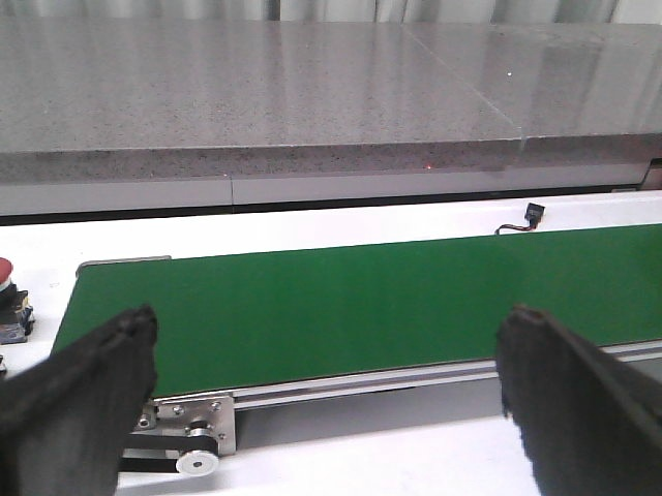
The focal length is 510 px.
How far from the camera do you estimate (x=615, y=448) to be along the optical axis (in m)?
0.071

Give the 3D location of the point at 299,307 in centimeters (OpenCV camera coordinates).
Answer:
(-2.7, 6.8, 41.6)

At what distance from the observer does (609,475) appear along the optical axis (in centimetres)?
7.3

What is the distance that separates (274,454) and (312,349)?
0.277 feet

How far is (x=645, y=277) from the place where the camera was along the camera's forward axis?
0.463 metres

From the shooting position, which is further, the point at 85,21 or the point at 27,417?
the point at 85,21

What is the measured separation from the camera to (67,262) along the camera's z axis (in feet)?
1.815

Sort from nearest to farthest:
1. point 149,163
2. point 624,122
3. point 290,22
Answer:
point 149,163 < point 624,122 < point 290,22

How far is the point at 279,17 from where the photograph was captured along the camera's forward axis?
1.155m

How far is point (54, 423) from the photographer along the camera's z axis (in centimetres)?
7.0

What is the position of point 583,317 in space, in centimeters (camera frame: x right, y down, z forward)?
(20.6, 7.6, 41.7)

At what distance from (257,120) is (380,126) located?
162 millimetres

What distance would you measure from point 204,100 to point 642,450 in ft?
2.335

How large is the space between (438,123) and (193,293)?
1.352 ft

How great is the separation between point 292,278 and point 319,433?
0.128 meters

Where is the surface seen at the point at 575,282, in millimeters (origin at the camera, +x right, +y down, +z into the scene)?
(216, 51, 454)

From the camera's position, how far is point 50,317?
48.8 centimetres

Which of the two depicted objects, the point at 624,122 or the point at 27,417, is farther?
the point at 624,122

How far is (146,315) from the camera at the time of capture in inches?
3.93

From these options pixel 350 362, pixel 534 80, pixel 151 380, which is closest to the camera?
pixel 151 380

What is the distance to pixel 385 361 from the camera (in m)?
0.373

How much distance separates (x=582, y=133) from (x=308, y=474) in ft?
1.799

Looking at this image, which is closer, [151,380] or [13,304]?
[151,380]
